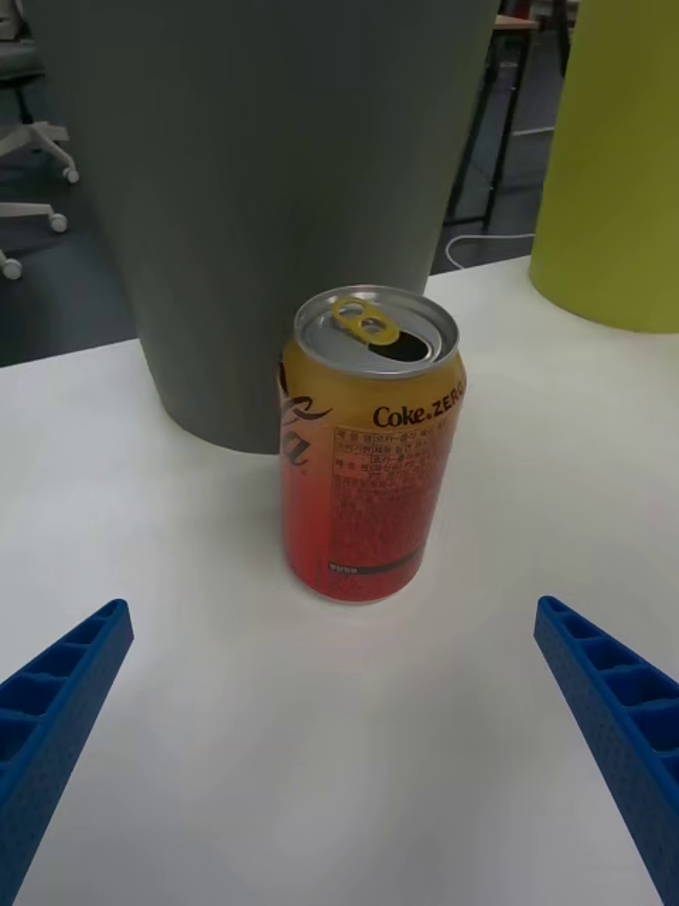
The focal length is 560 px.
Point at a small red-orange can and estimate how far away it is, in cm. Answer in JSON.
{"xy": [371, 448], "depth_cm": 18.1}
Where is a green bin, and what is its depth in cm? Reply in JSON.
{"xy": [617, 171], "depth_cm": 37.0}
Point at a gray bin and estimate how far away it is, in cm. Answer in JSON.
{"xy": [269, 198], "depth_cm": 21.2}
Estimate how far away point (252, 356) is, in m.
0.271
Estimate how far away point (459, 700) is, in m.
0.227
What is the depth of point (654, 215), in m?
0.375
